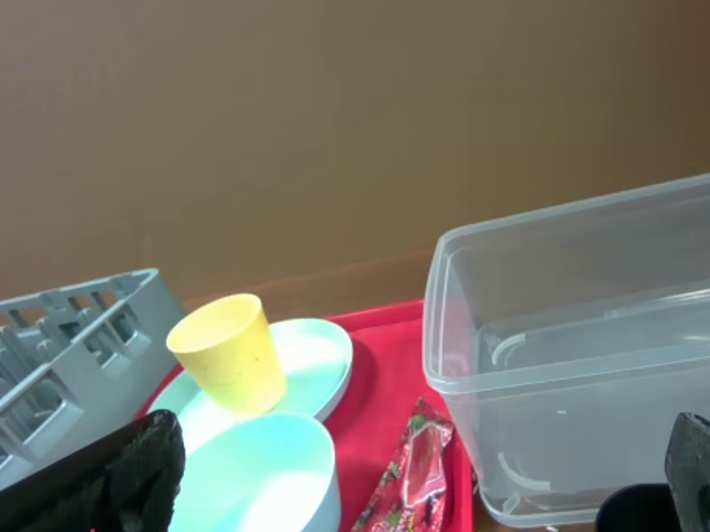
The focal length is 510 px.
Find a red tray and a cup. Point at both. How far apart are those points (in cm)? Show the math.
Red tray: at (365, 422), depth ≈ 37.7 cm
Cup: at (220, 344), depth ≈ 36.6 cm
Offset in the image plane ≈ 12.0 cm
Depth offset = 37.7 - 36.6 = 1.1 cm
Distance = sqrt(offset in the image plane^2 + depth offset^2) = sqrt(12.0^2 + 1.1^2) = 12.1 cm
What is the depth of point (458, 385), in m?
0.243
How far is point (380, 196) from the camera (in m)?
0.615
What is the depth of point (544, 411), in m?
0.249
